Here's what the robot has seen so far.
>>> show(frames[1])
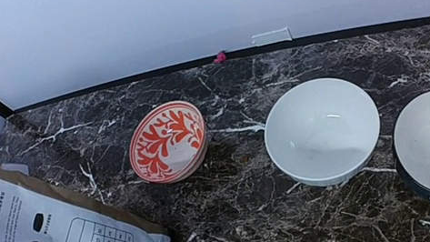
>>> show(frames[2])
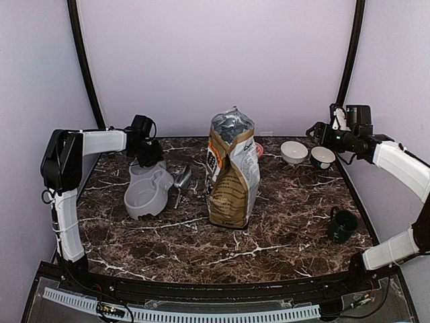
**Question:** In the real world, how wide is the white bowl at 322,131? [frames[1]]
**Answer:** 11.8 cm

